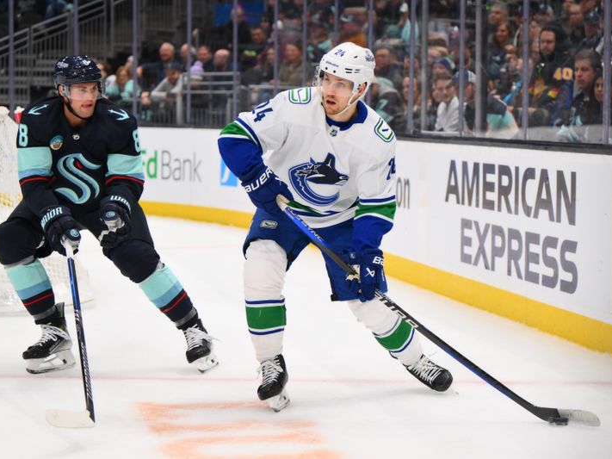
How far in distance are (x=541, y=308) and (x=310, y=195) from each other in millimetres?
2307

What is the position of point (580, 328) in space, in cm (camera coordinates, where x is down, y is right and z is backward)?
(38, 106, -769)

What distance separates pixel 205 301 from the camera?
31.6 ft

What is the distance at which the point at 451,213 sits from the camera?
969 cm

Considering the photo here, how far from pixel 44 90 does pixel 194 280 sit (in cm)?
884

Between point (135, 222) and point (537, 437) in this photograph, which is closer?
point (537, 437)

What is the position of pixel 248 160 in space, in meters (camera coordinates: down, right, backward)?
(-0.20, -0.17, -5.84)

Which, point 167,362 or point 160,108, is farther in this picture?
point 160,108

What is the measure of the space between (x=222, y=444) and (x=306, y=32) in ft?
32.0

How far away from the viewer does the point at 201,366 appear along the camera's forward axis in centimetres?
685

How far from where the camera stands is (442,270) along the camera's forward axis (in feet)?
32.4

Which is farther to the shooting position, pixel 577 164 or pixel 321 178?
pixel 577 164

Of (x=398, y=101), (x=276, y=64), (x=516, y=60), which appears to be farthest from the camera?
(x=276, y=64)

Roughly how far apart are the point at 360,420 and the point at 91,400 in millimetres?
802

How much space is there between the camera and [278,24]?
15617 millimetres

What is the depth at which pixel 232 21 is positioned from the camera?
1656cm

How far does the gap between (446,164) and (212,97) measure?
678 centimetres

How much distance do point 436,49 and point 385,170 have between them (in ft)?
18.3

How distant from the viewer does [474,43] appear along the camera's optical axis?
34.9 ft

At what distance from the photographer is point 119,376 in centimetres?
680

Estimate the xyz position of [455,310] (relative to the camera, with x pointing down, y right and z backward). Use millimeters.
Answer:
(376, 697, -9257)

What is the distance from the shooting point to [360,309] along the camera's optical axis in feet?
20.3

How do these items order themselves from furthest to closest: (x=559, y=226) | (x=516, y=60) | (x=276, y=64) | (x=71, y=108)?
(x=276, y=64) > (x=516, y=60) > (x=559, y=226) > (x=71, y=108)
